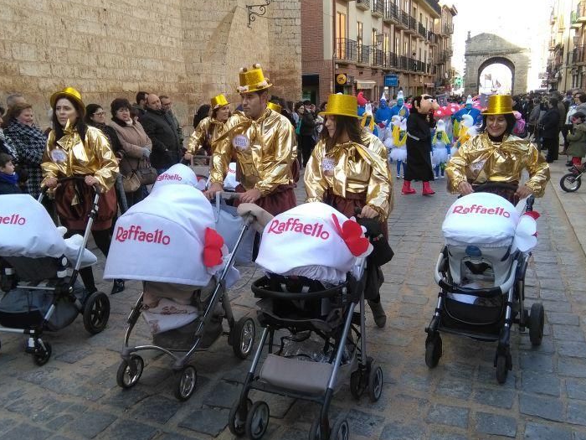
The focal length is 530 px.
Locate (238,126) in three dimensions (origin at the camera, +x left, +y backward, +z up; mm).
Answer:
(474, -4577, 804)

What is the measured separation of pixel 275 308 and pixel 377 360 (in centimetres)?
118

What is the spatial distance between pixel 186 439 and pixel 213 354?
3.42 feet

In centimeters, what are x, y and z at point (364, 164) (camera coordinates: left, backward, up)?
(-51, -382, 40)

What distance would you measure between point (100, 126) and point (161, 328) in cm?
343

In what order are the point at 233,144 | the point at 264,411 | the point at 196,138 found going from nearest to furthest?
the point at 264,411 < the point at 233,144 < the point at 196,138

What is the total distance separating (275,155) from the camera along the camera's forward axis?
177 inches

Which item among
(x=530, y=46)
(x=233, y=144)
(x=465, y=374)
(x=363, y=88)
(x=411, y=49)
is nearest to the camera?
(x=465, y=374)

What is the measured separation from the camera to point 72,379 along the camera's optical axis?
364cm

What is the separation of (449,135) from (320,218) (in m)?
11.1

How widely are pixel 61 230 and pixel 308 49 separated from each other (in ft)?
78.9

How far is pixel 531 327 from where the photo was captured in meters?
3.83

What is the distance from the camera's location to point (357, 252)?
287cm

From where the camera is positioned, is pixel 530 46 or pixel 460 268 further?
pixel 530 46

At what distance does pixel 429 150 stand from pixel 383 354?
665 cm

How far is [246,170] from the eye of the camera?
474 centimetres

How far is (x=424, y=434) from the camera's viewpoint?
9.79 ft

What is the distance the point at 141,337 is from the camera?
4303 mm

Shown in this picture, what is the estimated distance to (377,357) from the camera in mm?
3891

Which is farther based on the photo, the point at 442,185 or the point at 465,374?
the point at 442,185

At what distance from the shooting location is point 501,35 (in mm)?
76787

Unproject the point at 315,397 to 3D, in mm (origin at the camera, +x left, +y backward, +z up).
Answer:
(-116, -2801, -931)
